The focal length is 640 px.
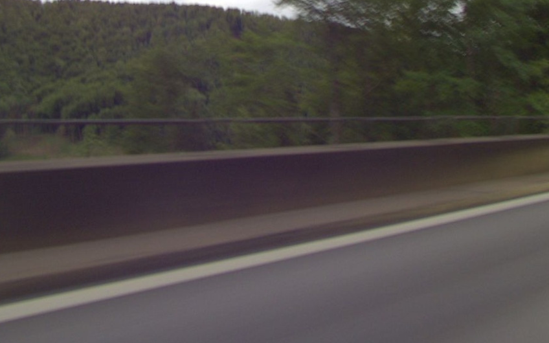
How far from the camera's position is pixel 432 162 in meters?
10.4

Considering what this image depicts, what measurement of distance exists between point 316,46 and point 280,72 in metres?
5.06

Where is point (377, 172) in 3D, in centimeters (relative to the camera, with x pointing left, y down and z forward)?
(-141, 0, 928)

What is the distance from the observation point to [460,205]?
31.4ft

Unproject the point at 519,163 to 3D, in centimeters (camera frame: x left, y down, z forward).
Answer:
(-451, -18, 1264)

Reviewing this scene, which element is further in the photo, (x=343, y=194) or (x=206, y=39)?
(x=206, y=39)

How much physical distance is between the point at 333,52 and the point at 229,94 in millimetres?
8540

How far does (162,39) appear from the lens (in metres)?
55.9

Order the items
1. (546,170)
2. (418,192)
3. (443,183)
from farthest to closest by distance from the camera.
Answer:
(546,170), (443,183), (418,192)

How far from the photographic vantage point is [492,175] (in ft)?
38.9

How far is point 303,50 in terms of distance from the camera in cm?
5111

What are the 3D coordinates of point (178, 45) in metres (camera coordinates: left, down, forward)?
(8.61, -10.79, 56.23)

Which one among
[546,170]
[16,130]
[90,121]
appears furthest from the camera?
[546,170]

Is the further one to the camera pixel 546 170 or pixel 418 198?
pixel 546 170

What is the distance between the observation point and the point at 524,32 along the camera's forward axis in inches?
1906

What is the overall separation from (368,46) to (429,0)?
9.90 meters

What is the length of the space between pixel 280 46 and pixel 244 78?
5.43 meters

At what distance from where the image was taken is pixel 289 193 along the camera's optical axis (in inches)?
314

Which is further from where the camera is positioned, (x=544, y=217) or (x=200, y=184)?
(x=544, y=217)

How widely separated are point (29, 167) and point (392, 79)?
5367cm

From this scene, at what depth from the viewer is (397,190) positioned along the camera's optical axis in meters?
9.68

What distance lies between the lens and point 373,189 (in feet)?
30.4

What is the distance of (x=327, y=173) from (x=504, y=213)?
2520 millimetres
